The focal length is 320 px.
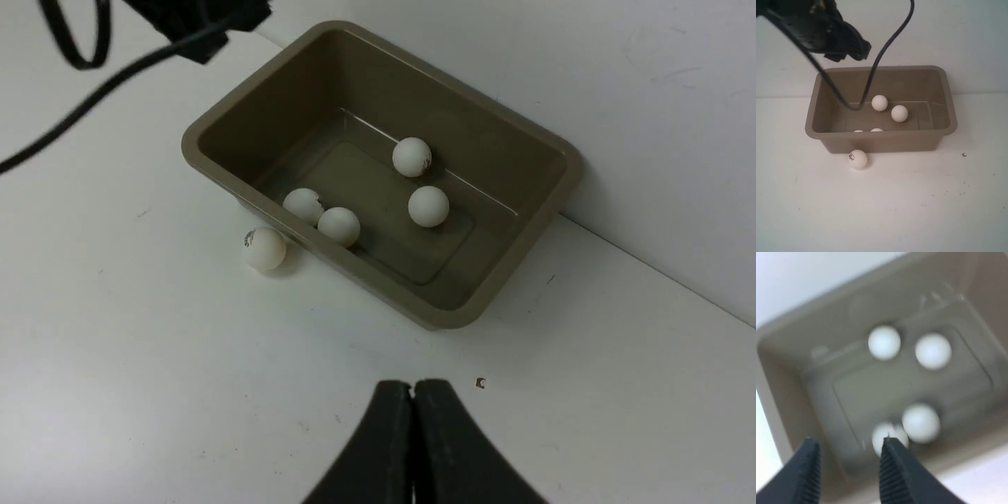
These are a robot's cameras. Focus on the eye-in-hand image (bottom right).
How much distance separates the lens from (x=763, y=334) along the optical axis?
330mm

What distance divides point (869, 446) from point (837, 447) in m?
0.040

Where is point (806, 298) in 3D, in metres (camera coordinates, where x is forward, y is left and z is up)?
(0.330, 0.079, 0.084)

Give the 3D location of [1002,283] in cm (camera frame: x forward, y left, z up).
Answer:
(37.7, -13.4, 10.6)

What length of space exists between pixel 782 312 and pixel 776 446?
0.140m

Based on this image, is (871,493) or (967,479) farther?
(967,479)

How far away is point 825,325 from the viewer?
1.172ft

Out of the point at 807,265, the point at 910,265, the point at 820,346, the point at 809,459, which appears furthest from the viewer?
the point at 820,346

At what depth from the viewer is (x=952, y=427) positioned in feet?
1.250

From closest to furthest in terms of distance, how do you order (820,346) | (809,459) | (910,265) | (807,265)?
(809,459), (807,265), (910,265), (820,346)

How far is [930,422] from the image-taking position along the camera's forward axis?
357mm

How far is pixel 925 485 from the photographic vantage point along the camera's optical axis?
84 millimetres

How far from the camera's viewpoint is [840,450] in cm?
38.4

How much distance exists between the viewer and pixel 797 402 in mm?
362

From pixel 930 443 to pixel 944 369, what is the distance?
0.304 ft

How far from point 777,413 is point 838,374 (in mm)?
127

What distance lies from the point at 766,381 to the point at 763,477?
14.1cm

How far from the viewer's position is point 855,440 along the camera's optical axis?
0.388 metres

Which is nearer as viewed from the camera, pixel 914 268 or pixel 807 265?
pixel 807 265

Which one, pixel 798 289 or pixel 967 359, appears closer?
pixel 798 289

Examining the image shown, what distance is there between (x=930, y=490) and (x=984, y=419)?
0.317 m

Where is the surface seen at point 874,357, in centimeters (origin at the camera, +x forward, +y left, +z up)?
(41.7, 0.9, 2.6)

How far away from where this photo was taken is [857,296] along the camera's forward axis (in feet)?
1.123
